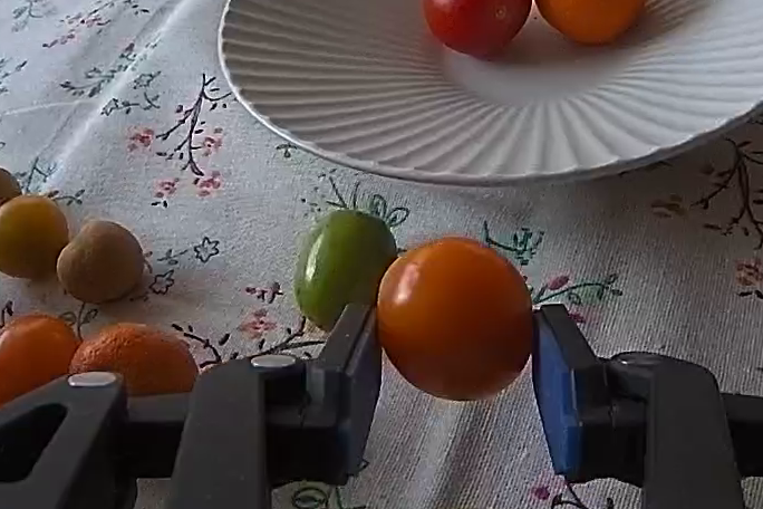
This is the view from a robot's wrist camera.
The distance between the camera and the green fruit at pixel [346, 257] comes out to 21.4 cm.
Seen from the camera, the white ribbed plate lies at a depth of 27.9 cm.
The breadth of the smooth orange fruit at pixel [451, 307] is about 2.6 cm.
